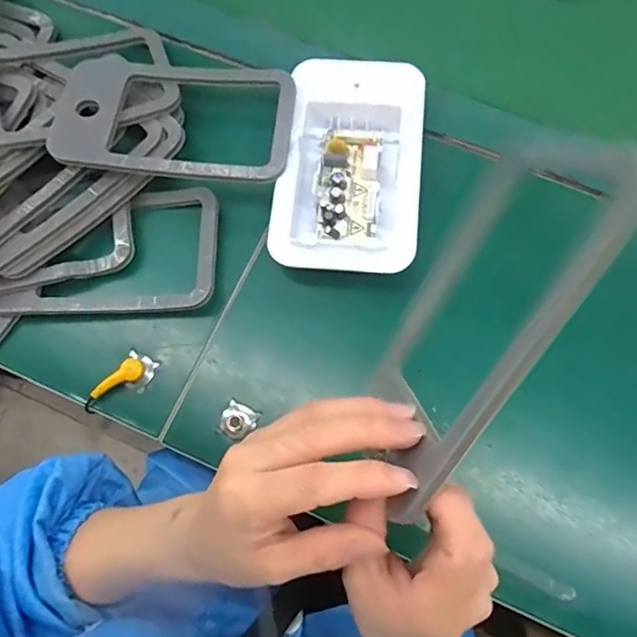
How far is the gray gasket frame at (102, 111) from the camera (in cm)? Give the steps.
Opposite edges: (55, 109), (292, 130)
Physical size ≈ 17.7 cm
Apparent size = √((292 − 55)² + (130 − 109)²) = 238 px
Focal length ≈ 510 px
Distance = focal length × physical size / apparent size = 510 × 17.7 / 238 = 37.9 cm
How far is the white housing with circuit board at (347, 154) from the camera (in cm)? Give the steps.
Opposite edges: (346, 60), (346, 272)
Physical size ≈ 15.8 cm
Apparent size = 272 − 60 = 212 px
Distance = focal length × physical size / apparent size = 510 × 15.8 / 212 = 38.0 cm
